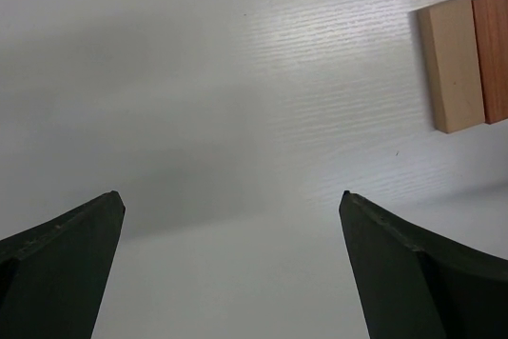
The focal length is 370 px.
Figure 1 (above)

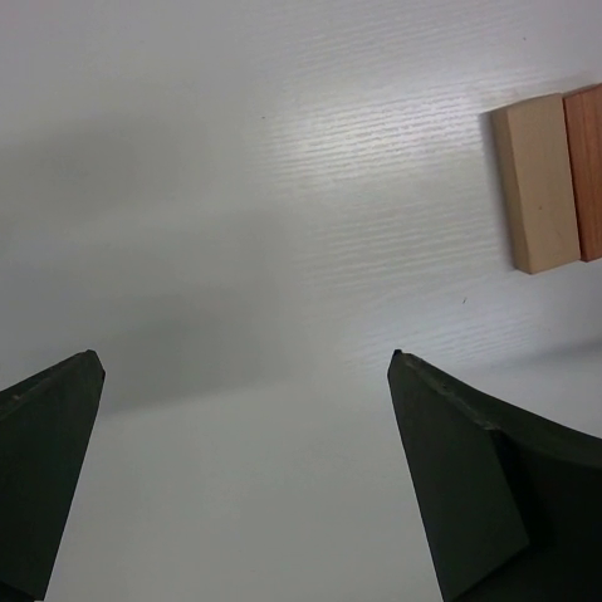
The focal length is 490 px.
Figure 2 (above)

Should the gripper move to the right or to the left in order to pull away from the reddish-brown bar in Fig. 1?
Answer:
left
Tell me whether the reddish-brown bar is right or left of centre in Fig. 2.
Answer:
right
